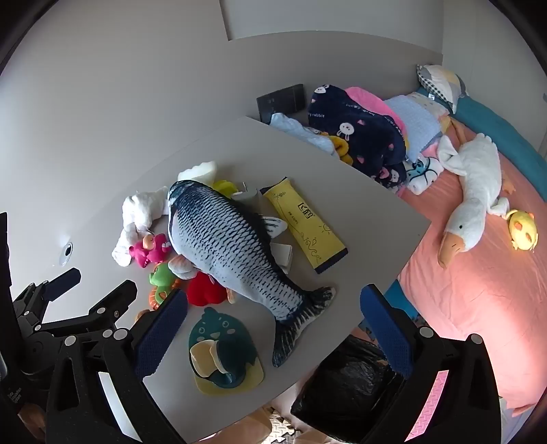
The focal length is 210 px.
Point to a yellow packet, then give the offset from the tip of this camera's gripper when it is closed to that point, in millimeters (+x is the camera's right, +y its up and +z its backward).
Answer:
(304,222), offset (39, 46, -138)

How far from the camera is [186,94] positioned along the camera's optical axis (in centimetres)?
36.8

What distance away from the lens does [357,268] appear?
9.37 inches

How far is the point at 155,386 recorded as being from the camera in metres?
0.18

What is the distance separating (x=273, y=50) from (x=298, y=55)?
0.10 meters

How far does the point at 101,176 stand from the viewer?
1.111 ft

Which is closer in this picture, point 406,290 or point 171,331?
point 171,331

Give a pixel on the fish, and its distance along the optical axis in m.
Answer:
(232,252), 0.197 m

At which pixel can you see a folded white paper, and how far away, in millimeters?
[284,254], 232 millimeters

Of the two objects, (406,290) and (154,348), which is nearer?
(154,348)

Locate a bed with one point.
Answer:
[479, 290]

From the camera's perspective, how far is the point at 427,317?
707 millimetres

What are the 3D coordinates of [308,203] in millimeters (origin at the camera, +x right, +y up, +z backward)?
(51, 38, -303)

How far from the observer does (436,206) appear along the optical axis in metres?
0.58

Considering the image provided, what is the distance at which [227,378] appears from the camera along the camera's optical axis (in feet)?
0.57

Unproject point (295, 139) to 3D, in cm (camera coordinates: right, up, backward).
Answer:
(4.5, 18.4, -40.1)

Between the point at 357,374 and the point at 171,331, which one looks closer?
the point at 171,331

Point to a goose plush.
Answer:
(475, 201)

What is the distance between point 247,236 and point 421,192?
0.69m

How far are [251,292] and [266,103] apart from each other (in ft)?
1.70

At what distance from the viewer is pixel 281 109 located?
55.0 centimetres

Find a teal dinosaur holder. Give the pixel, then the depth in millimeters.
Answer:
(222, 351), 168 millimeters

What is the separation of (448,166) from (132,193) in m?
1.07
